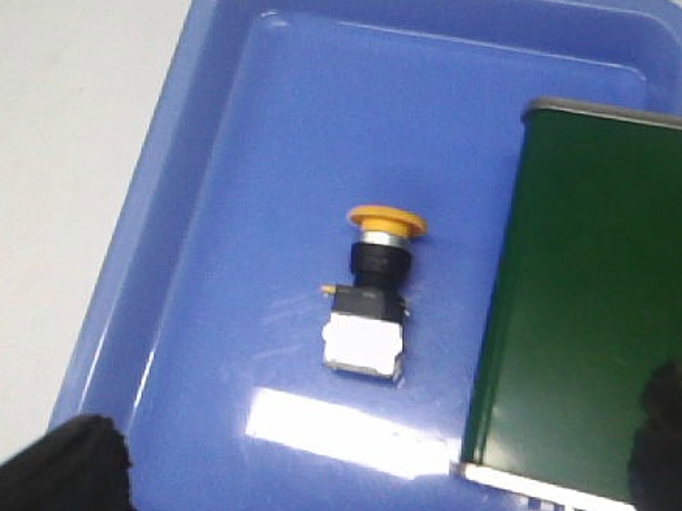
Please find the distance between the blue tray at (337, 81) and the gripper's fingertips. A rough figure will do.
About 32cm
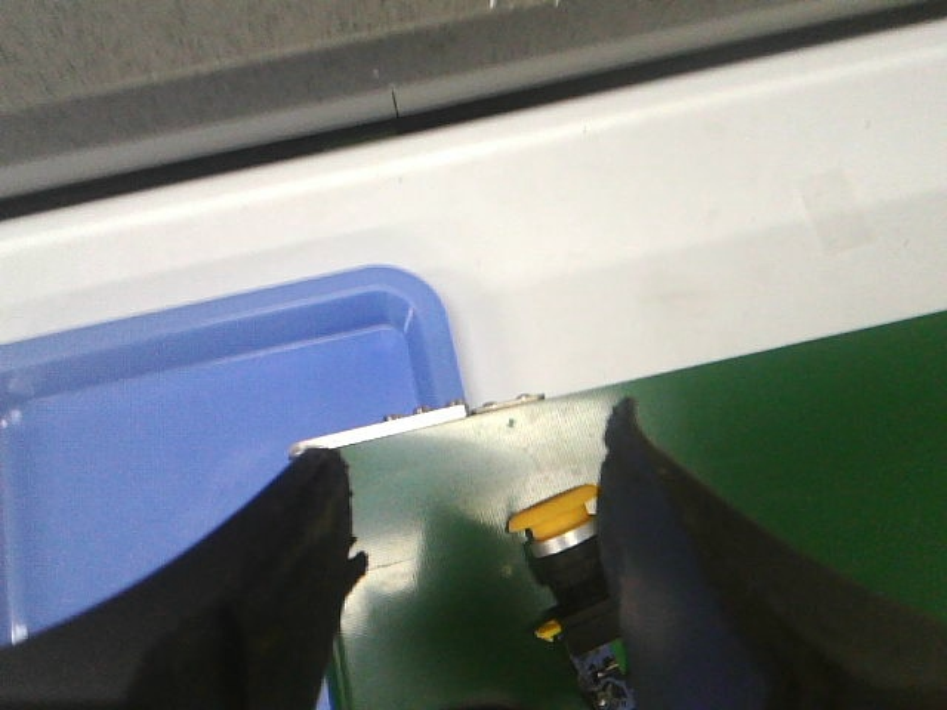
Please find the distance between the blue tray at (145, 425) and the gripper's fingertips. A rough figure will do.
About 30cm
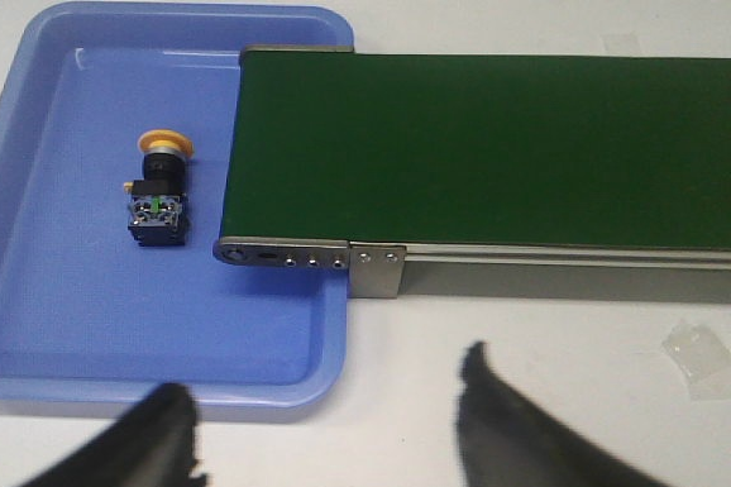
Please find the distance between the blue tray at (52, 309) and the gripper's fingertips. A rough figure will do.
About 35cm
